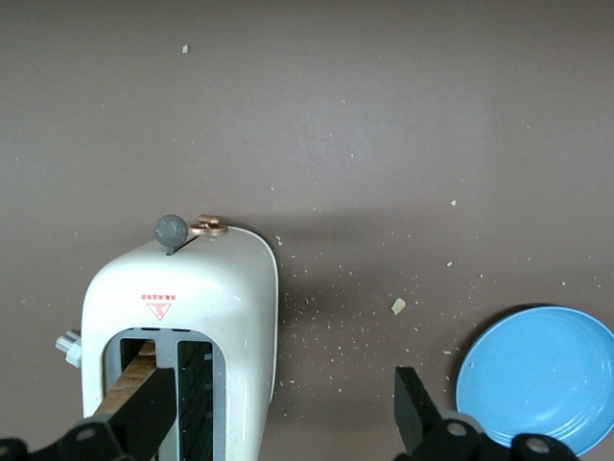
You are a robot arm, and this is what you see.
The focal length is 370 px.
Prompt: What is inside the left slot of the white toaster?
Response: A slice of bread

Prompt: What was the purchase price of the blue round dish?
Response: The photo cannot tell.

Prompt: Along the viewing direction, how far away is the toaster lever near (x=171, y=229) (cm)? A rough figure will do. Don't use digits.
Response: twenty-seven centimetres

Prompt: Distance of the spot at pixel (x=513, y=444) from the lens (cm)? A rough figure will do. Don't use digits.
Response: ten centimetres

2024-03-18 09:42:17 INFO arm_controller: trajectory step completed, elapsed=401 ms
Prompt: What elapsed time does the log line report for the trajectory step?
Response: 401 ms

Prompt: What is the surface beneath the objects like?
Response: It is a plain greyish-brown surface scattered with small pale crumbs.

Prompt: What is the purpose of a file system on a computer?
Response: A file system organises how data is stored and retrieved on a storage device.

